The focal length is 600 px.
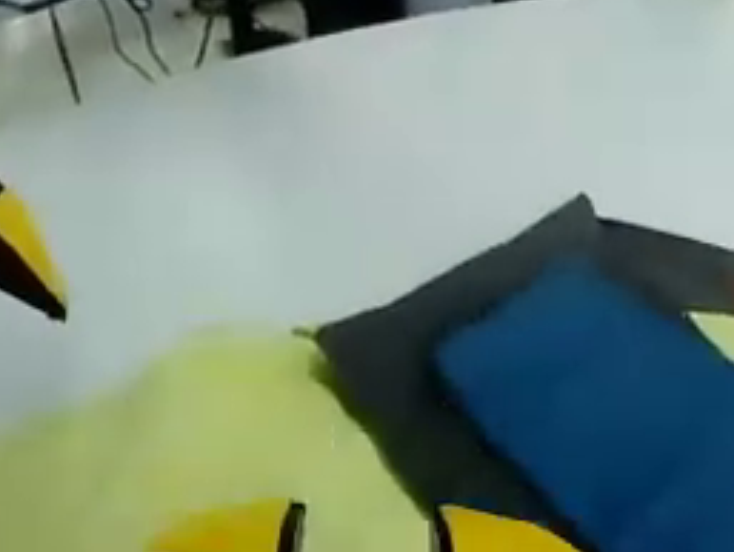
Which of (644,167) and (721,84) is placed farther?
(721,84)

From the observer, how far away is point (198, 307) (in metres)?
0.266

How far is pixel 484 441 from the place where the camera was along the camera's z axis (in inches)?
7.44

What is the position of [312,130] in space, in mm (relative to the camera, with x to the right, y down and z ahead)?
(-37, -101, 409)

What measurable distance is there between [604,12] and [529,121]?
1.199 feet

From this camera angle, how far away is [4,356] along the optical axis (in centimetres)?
24.8

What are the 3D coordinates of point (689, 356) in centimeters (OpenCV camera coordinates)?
(12.2, 3.2, 20.5)

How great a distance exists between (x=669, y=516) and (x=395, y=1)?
257.8 cm

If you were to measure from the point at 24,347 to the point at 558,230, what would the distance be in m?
0.255

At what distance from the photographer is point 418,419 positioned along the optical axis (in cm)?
19.9

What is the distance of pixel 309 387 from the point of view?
0.217 m

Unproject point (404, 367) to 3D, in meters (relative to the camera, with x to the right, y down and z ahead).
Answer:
(0.013, 0.033, 0.213)

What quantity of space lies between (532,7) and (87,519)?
700mm

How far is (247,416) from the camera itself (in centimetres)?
20.7

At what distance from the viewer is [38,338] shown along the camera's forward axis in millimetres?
256

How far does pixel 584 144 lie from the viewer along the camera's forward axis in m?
0.360

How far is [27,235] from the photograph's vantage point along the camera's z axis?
18.6cm

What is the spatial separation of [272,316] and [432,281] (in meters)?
0.070

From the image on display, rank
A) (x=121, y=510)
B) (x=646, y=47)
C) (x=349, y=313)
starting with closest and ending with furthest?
(x=121, y=510) → (x=349, y=313) → (x=646, y=47)

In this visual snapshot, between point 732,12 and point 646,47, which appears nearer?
point 646,47

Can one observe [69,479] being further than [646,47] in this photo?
No

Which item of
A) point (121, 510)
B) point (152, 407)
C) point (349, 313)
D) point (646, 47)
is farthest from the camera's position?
point (646, 47)

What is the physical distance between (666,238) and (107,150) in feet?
1.263
